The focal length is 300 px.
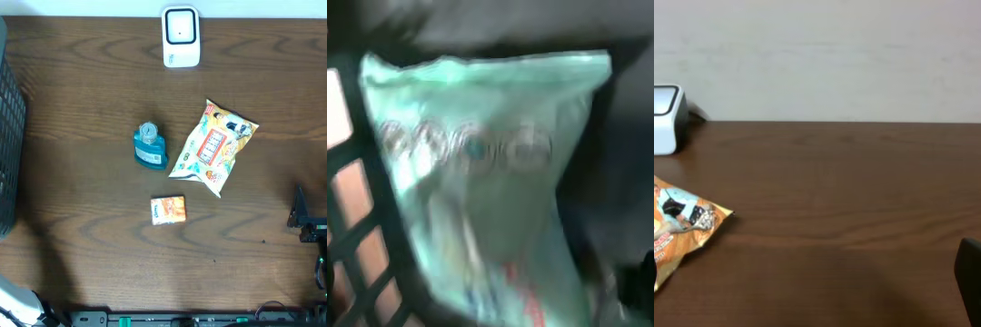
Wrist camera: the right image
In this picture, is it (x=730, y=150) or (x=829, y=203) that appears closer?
(x=829, y=203)

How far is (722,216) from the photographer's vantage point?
300 mm

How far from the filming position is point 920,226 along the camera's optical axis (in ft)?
1.131

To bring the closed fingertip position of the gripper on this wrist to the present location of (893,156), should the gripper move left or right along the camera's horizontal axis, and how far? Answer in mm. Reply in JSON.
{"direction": "right", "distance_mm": 127}

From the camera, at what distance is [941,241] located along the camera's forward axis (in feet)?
1.070

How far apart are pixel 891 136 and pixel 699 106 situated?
1.230ft

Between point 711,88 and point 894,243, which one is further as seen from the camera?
point 711,88

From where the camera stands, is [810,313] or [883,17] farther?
[883,17]

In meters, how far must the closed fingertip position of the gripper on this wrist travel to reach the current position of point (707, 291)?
0.210

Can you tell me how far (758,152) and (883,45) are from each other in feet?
0.943

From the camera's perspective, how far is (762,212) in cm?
35.8

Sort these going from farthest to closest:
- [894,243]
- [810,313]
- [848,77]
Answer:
[848,77] → [894,243] → [810,313]

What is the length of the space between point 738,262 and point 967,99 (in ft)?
1.671

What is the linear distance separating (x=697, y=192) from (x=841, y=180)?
19.9 cm

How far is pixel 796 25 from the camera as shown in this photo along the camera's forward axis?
0.503 metres

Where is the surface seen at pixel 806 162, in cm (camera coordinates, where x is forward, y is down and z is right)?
(46.3, -0.2, -1.8)

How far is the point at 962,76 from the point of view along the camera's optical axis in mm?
551

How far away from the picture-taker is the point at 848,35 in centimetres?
51.3

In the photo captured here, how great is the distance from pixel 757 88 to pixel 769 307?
412mm

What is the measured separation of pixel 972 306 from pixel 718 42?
1.785ft

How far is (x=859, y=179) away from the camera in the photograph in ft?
1.393

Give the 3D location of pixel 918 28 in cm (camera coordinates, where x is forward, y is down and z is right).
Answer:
(51.0, -23.0, 17.2)

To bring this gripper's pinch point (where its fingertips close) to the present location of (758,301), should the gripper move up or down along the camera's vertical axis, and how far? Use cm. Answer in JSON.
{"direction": "down", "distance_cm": 8.7}

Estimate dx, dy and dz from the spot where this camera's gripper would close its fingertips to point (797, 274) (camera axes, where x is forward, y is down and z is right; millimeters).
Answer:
(188, 73, -14)

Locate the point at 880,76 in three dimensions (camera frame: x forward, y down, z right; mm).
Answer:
(549, -160, 116)

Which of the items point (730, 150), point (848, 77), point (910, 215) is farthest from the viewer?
point (848, 77)

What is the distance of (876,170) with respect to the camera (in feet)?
1.467
